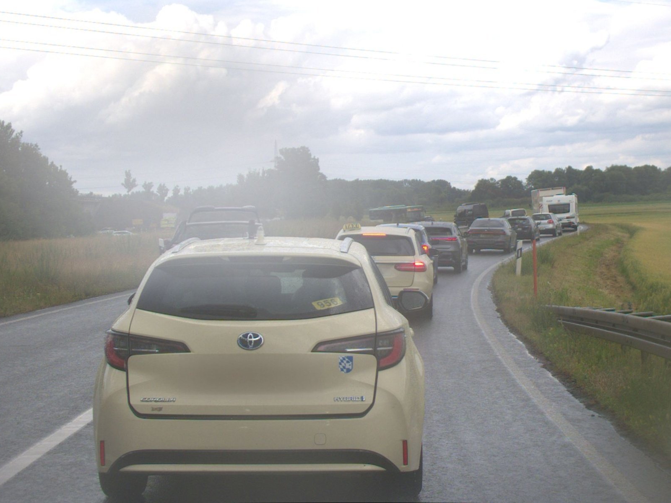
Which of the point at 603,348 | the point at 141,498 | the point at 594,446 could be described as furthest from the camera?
the point at 603,348

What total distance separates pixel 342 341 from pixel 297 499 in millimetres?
987

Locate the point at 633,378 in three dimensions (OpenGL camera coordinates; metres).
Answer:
(2.72, -1.15, -13.09)

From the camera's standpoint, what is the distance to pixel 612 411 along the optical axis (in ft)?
38.3

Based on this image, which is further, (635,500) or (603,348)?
(603,348)

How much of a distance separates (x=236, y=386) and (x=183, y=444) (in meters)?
0.37

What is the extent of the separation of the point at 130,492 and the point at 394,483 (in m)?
1.38

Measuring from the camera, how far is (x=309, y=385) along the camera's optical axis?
271 inches

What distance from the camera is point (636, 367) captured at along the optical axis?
47.9ft

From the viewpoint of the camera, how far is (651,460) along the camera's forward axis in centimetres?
939

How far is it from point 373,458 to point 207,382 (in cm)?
87

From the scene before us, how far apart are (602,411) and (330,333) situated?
5.48m

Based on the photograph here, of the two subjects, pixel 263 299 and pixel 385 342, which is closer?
pixel 385 342

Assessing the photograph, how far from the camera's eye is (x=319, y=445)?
6.77 meters

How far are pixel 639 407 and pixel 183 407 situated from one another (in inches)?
207

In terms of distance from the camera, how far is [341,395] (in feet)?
22.5

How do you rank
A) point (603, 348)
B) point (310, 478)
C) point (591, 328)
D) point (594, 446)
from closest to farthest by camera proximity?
point (310, 478) < point (594, 446) < point (603, 348) < point (591, 328)

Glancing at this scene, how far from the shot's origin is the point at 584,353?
1583 cm

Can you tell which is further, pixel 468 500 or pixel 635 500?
pixel 635 500

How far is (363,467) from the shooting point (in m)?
6.96

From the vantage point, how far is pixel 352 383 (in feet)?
22.5

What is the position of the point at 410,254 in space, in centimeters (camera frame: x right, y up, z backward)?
(115, -4, -2200)

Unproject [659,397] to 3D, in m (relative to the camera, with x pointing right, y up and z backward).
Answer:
(2.57, -1.15, -11.35)
